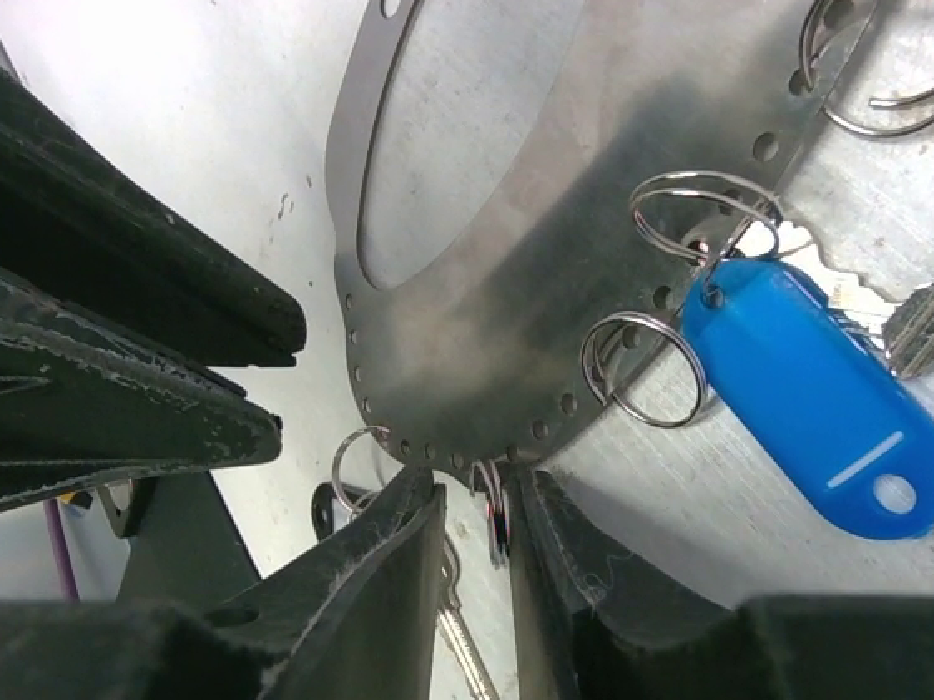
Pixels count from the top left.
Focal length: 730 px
**If someone pokes the left side of the blue tag @ (828, 411) from the camera's perspective, does it slide closer or farther with respect to the key @ (491, 697)?**
farther

**If a detector's box for the blue tag @ (828, 411) landed squarely on the key @ (491, 697), is the box displaced to the left or right of where it belongs?**
left

**Towing the key @ (491, 697) and the blue tag @ (828, 411) away from the lens together, is the blue tag @ (828, 411) the trailing one?**
yes

**If this photo were cut into a left photo and a right photo, which one, right or left, would the perforated metal plate @ (677, 95) mostly fit into?**
right

